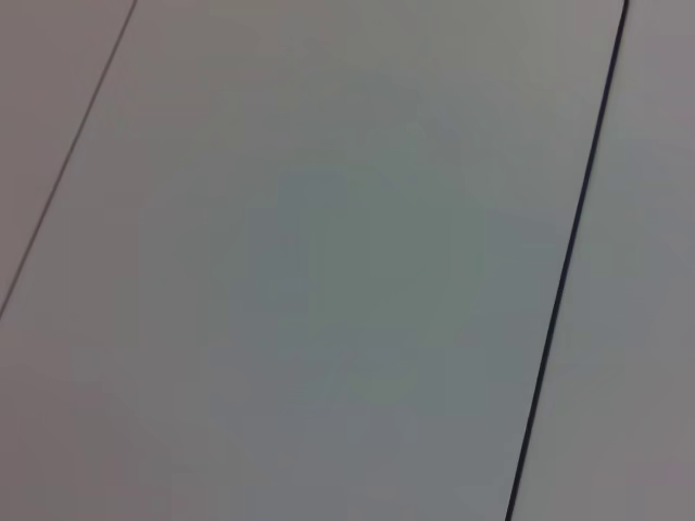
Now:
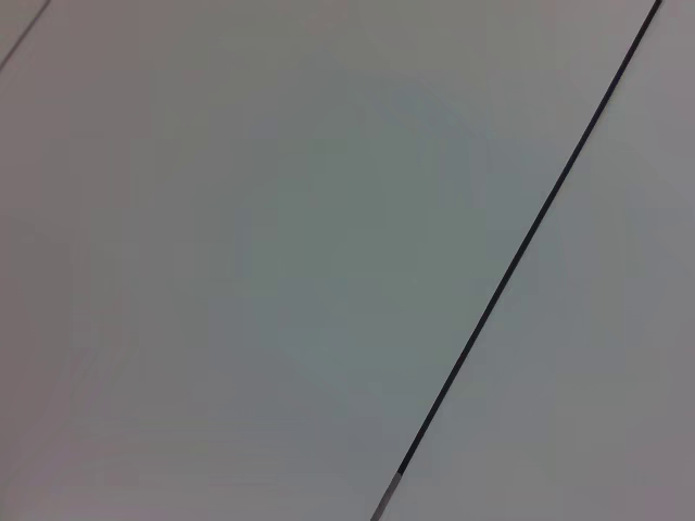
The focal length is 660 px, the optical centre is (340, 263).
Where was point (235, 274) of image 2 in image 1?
[285, 403]
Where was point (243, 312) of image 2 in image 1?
[302, 439]
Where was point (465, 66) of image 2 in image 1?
[451, 154]
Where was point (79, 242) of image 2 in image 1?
[132, 409]
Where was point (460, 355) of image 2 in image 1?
[523, 433]
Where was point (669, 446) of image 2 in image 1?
out of view
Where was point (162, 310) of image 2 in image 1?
[225, 457]
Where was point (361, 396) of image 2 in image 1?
[437, 498]
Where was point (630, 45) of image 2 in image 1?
[600, 97]
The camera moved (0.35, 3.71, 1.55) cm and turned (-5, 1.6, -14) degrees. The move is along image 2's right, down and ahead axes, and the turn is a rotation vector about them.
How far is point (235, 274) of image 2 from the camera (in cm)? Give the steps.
Match in image 1: (285, 403)
Lens distortion: small
Corrected for the turn = (285, 403) rotated by (5, -1.6, 14) degrees = (242, 325)
Shift in y = 325 − 274 = 51 px
Pixels from centre = 325 − 263 = 62 px
Depth = (focal length × move down − pixels from centre × move ahead) ÷ shift = (660 × 3.71 − 62 × 1.55) ÷ 51 = (2448.6 − 96.1) ÷ 51 = 2352.5 ÷ 51 = 46.1 cm
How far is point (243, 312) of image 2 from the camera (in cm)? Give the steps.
Match in image 1: (302, 439)
Lens distortion: small
Corrected for the turn = (302, 439) rotated by (5, -1.6, 14) degrees = (251, 363)
Shift in y = 363 − 312 = 51 px
Pixels from centre = 363 − 263 = 100 px
Depth = (focal length × move down − pixels from centre × move ahead) ÷ shift = (660 × 3.71 − 100 × 1.55) ÷ 51 = (2448.6 − 155) ÷ 51 = 2293.6 ÷ 51 = 45.0 cm
